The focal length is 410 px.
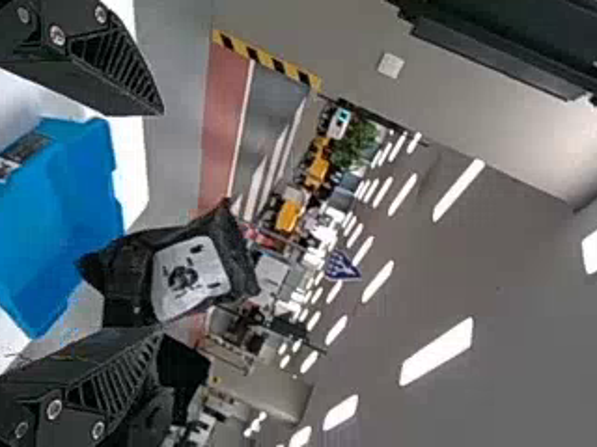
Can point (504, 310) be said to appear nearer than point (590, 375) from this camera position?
No

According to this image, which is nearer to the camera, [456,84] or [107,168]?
[107,168]

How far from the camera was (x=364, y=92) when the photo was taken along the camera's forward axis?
2.56 meters

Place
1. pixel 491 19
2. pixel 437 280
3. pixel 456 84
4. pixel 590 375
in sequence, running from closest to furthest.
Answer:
pixel 491 19 → pixel 590 375 → pixel 456 84 → pixel 437 280

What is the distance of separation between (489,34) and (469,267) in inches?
110.93

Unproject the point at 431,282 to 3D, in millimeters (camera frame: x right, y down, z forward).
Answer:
(1513, 668, 4546)

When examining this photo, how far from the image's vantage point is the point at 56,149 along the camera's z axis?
51.1 centimetres

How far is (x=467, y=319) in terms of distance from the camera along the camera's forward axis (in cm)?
341.8

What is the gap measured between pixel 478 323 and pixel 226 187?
3.12 m

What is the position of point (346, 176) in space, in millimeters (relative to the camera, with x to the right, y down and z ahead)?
(1261, -1258, 10661)

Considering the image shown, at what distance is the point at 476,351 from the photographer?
120.01 inches

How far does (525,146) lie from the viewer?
241.7 cm

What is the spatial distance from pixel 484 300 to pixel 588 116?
1.67 metres

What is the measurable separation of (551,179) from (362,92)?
131.2 cm

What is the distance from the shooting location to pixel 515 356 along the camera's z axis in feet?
8.40

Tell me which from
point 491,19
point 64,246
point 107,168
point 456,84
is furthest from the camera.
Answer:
point 456,84

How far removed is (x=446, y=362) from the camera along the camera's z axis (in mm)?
3388

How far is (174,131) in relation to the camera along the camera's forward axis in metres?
2.90

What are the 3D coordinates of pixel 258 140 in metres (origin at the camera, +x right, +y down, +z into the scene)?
(-0.526, -1.096, 5.338)

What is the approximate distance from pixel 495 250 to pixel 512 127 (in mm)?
1430

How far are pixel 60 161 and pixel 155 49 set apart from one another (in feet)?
5.93

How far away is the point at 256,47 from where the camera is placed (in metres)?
2.60

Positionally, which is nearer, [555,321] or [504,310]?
[555,321]
